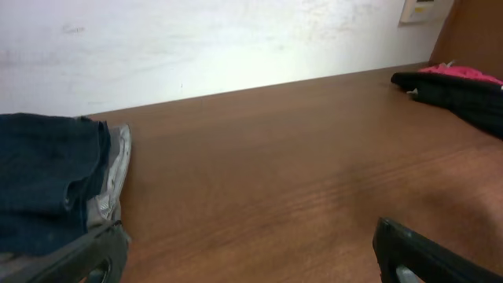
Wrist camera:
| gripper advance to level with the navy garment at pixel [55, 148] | 9 inches. |
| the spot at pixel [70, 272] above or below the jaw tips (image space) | Below. |
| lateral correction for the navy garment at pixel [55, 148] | Left. |
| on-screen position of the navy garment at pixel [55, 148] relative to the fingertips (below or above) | Above. |
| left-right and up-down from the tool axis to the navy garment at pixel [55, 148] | 10 inches left / 3 inches down. |
